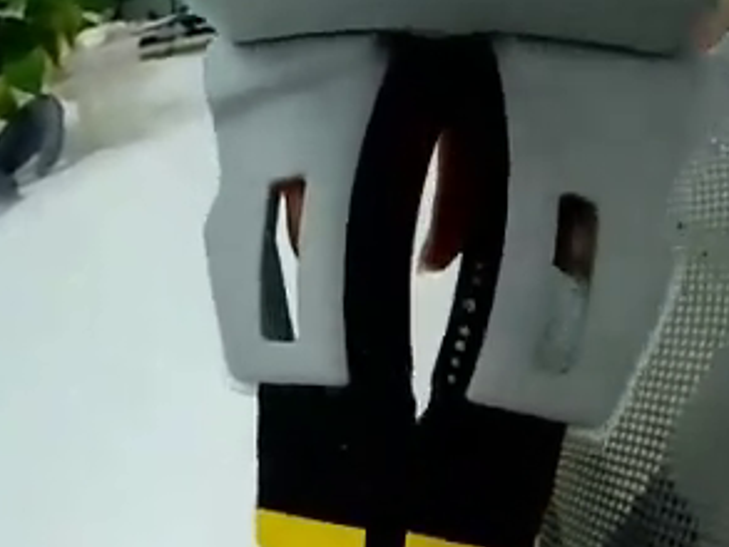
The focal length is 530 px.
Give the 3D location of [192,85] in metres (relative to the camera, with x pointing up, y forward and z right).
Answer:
(0.344, 0.853, -0.294)

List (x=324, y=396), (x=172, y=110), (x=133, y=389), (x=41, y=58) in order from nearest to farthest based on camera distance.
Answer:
(x=324, y=396) → (x=133, y=389) → (x=41, y=58) → (x=172, y=110)

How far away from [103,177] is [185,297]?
0.272 m

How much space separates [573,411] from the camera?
7.3 centimetres

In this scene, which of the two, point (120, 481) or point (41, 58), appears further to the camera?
point (41, 58)

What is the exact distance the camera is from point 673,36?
0.197 feet

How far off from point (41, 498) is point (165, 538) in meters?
0.059

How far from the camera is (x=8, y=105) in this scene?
1.603 ft

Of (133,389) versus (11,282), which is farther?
(11,282)

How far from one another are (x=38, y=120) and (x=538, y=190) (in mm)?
594

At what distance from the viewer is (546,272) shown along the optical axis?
7.3 centimetres

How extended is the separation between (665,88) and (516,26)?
0.023 metres

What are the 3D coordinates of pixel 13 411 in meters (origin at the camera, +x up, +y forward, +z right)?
(-0.050, 0.195, -0.160)

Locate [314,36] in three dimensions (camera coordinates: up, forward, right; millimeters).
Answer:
(39, 79, -8)

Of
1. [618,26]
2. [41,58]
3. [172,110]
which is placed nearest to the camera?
[618,26]

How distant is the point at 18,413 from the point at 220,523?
122 millimetres

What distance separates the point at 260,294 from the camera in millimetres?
84

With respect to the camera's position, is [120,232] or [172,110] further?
[172,110]

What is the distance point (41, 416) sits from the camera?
0.191 meters

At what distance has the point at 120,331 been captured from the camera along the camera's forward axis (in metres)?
0.238

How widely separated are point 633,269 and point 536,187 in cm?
1.8

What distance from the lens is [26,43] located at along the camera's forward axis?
459 mm

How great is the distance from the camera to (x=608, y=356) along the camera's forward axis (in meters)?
0.071
